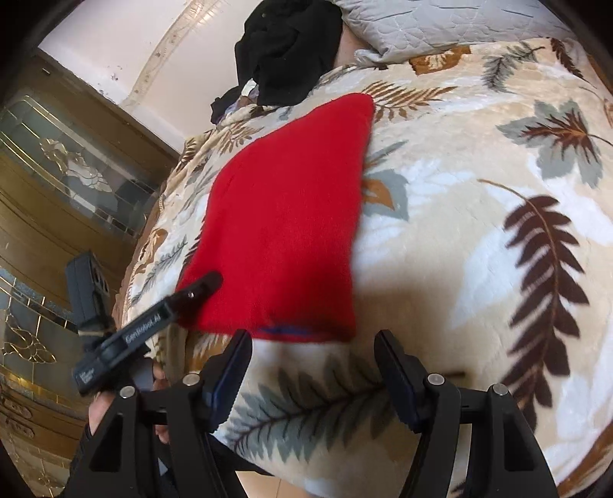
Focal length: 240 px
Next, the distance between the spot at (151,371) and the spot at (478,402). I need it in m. Best guess: 0.236 meters.
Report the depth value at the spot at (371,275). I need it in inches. 6.1 inches from the camera.
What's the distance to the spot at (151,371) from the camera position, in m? Somewhere near 0.164 meters.
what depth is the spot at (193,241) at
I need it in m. Roughly 0.334 meters.
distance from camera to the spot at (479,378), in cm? 8.7 centimeters from the camera.
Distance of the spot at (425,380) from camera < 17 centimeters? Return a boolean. True
